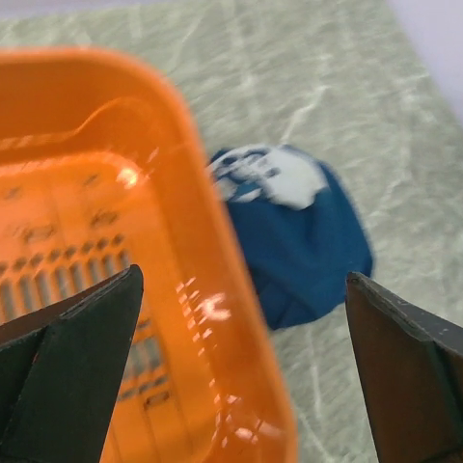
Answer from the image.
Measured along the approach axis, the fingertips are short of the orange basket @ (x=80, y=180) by 22.0 cm.
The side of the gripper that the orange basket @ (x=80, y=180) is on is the left.
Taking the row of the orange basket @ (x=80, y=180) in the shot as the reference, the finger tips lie below it.
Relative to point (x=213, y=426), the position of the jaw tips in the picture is higher.
